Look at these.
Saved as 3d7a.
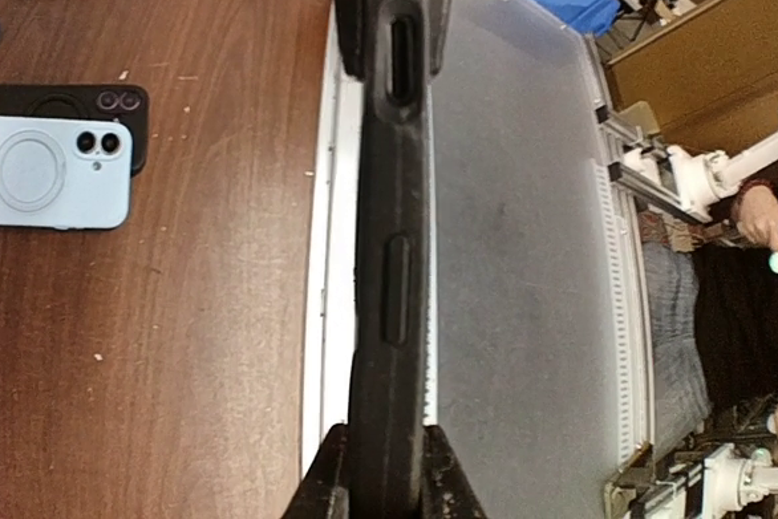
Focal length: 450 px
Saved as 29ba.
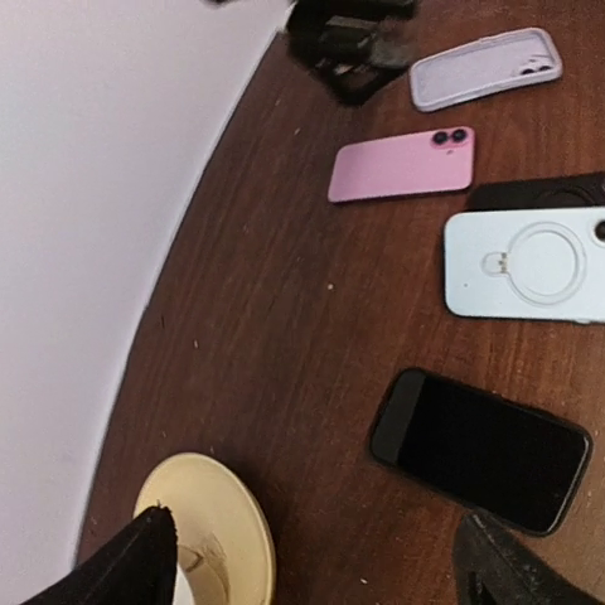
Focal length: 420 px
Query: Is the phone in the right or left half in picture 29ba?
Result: Right
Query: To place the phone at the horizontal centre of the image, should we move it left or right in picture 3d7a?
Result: Right
